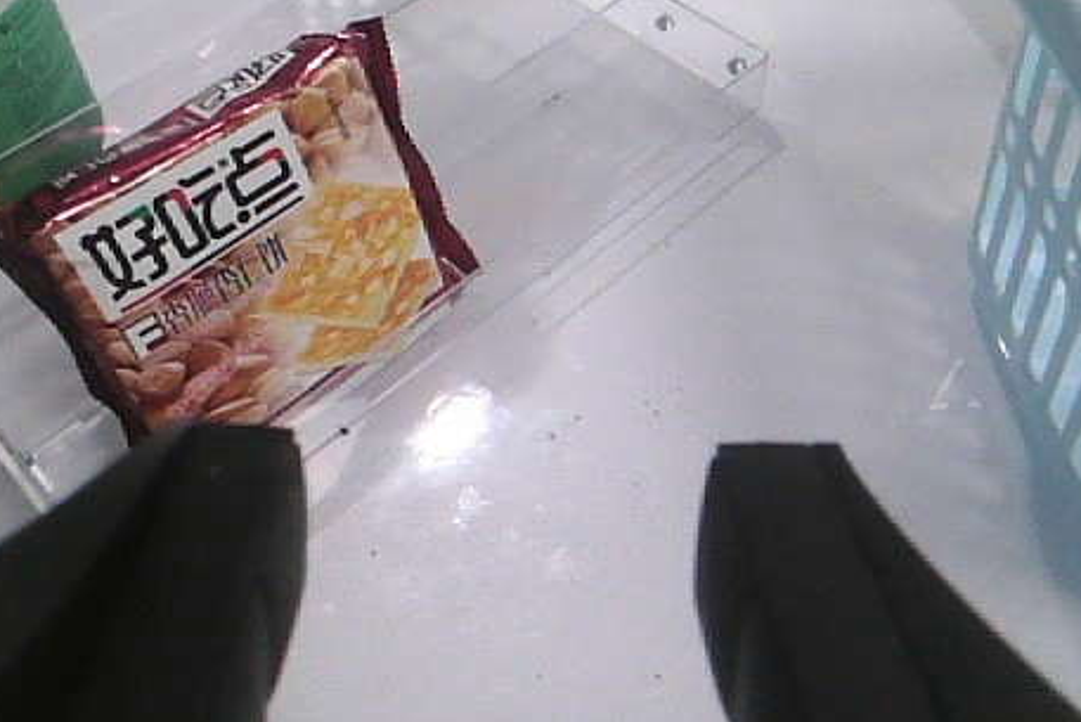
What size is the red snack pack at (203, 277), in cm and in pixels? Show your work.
Actual size ~ 13.7 cm
Edges: (73, 354), (418, 151)
Size in the image = sqrt((418 - 73)**2 + (354 - 151)**2) = 400 px
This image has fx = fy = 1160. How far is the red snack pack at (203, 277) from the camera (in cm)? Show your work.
Distance = focal length * actual size / size in the image = 1160 * 13.7 / 400 = 39.7 cm
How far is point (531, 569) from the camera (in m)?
0.401
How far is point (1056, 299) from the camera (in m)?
0.380
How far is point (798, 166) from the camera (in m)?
0.517
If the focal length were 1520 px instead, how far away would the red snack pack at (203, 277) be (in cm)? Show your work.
Distance = focal length * actual size / size in the image = 1520 * 13.7 / 400 = 52.1 cm
